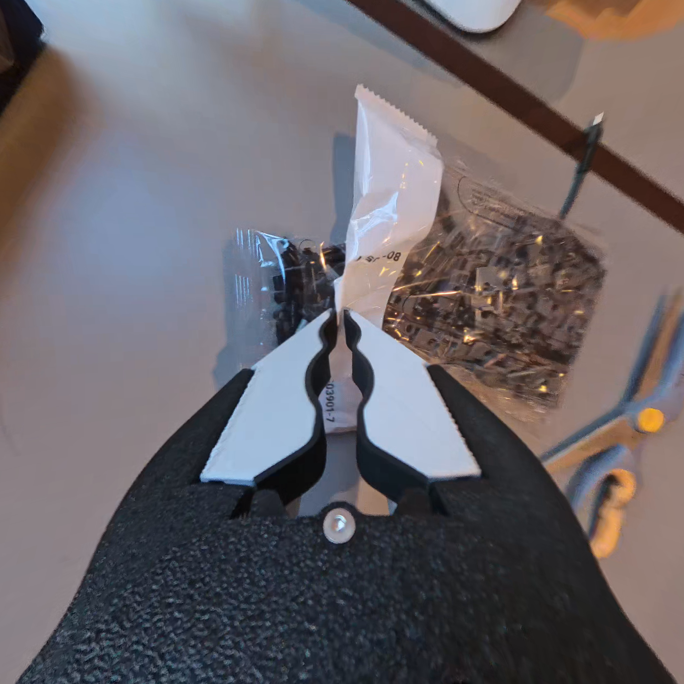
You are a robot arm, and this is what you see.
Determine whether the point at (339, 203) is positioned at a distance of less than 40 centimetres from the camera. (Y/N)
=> Y
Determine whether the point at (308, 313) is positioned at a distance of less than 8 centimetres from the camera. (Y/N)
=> N
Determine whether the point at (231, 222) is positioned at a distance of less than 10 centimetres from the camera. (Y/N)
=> N
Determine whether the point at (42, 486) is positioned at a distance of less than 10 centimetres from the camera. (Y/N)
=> N
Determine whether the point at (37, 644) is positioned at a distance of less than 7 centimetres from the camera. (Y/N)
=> N
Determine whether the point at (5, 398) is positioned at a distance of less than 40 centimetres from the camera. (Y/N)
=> Y
